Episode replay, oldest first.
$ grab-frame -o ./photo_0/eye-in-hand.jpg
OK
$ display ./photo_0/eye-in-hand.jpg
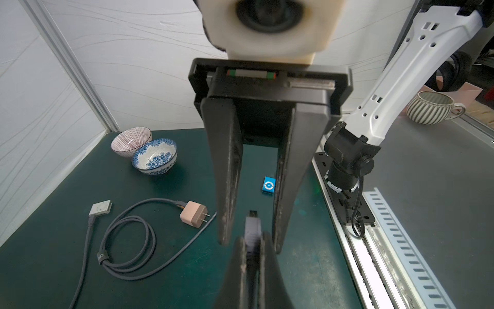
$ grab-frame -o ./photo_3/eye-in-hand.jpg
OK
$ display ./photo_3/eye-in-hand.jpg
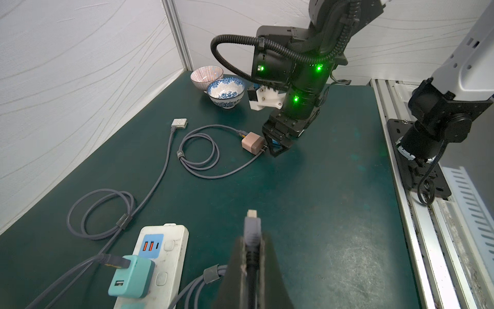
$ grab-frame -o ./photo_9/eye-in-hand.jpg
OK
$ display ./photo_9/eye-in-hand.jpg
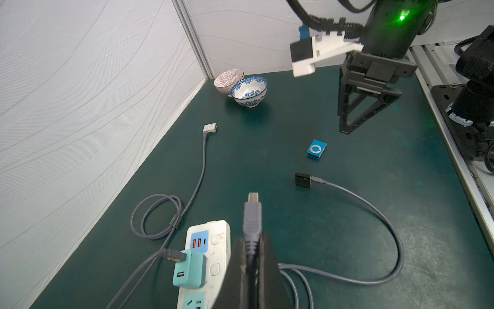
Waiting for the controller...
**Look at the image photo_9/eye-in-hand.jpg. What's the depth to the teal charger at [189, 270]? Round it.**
Somewhere near 24 centimeters.

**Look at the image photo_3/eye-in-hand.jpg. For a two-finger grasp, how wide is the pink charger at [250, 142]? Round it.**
That'd be about 5 centimeters.

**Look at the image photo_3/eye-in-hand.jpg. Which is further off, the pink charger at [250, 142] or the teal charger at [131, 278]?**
The pink charger is the more distant one.

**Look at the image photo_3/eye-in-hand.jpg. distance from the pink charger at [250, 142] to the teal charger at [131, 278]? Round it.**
Somewhere around 30 centimeters.

